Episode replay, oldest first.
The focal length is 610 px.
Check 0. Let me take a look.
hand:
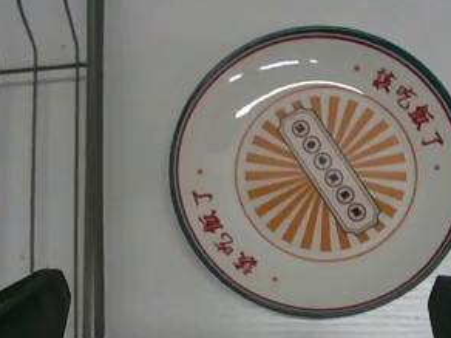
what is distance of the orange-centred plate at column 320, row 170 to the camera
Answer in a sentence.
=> Judging by eye, the orange-centred plate at column 320, row 170 is 415 millimetres from the camera.
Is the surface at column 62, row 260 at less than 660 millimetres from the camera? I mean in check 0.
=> yes
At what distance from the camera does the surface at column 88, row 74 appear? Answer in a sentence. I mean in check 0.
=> From the lens, the surface at column 88, row 74 is about 426 millimetres away.
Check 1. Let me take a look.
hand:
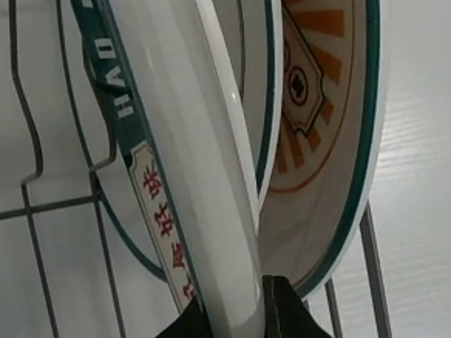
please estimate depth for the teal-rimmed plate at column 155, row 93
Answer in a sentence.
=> The image puts the teal-rimmed plate at column 155, row 93 at a depth of 95 millimetres.
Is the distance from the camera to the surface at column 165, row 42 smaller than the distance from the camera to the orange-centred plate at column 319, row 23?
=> yes
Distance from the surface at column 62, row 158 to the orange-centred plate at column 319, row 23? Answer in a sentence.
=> The real-world distance between the orange-centred plate at column 319, row 23 and the surface at column 62, row 158 is approximately 173 millimetres.
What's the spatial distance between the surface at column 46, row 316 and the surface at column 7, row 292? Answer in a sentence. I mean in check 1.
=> The distance from the surface at column 46, row 316 to the surface at column 7, row 292 is 23 millimetres.
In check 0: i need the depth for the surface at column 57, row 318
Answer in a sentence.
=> The surface at column 57, row 318 has a depth from the camera of 143 millimetres.
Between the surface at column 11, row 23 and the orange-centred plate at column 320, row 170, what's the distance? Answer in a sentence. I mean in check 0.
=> The direct distance between the surface at column 11, row 23 and the orange-centred plate at column 320, row 170 works out to 257 millimetres.
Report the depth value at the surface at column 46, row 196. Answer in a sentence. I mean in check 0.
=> The camera sees the surface at column 46, row 196 at a depth of 433 millimetres.
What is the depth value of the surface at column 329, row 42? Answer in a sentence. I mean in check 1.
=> The surface at column 329, row 42 sits 173 millimetres from the camera.
